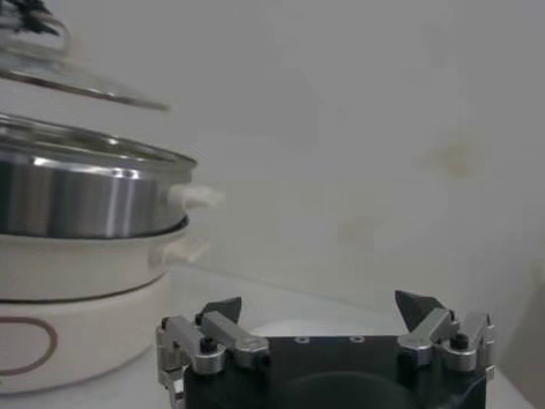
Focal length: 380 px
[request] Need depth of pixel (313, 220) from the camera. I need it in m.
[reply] 0.721 meters or so.
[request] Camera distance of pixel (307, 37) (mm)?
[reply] About 688 millimeters.
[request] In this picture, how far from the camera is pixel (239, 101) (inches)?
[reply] I'd estimate 28.0 inches.
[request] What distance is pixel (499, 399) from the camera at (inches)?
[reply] It's about 19.3 inches away.
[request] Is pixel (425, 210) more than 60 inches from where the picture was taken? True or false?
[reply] false
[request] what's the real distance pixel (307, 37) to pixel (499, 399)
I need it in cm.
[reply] About 65.1 centimeters.
